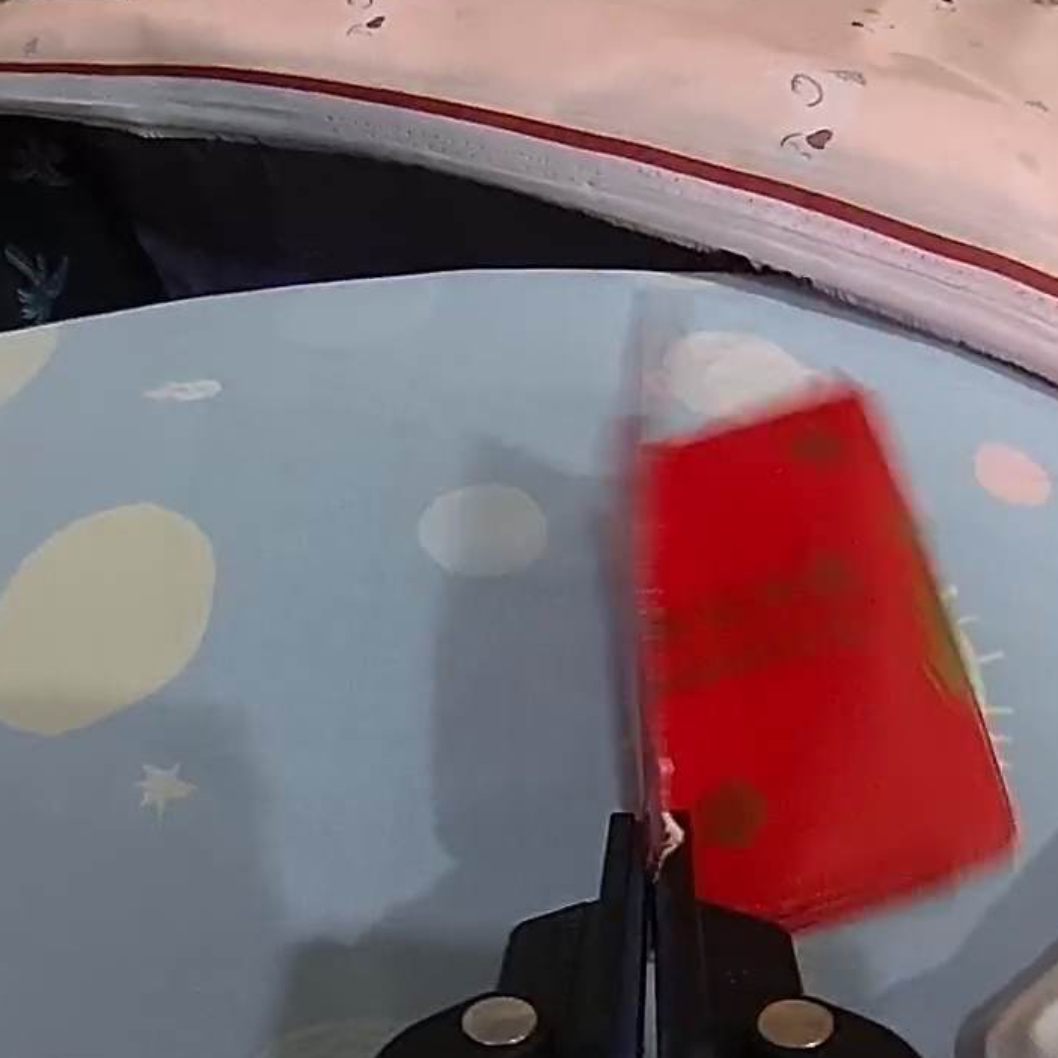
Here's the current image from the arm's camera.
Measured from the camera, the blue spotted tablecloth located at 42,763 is 13.7 centimeters away.
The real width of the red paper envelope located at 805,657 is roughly 5.0 centimeters.
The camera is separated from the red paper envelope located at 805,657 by 13.5 centimeters.
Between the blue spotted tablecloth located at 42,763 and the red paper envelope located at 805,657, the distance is 13.2 centimeters.
